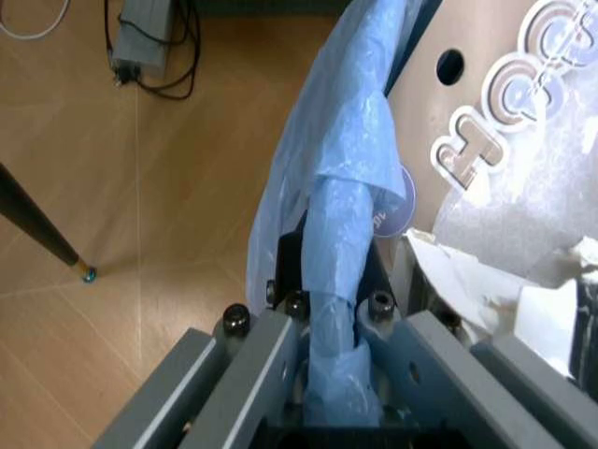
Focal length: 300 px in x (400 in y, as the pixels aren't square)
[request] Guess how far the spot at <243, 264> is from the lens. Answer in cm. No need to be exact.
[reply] 81 cm
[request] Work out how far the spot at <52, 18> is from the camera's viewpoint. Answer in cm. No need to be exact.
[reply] 89 cm
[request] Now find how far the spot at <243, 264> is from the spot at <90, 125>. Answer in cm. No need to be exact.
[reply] 52 cm
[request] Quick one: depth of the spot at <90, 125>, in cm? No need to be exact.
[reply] 84 cm
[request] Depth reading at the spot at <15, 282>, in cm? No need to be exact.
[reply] 73 cm
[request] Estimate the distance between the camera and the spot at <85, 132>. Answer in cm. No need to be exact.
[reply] 83 cm
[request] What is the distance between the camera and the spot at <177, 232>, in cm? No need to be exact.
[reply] 81 cm
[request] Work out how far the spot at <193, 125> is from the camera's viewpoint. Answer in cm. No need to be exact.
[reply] 88 cm
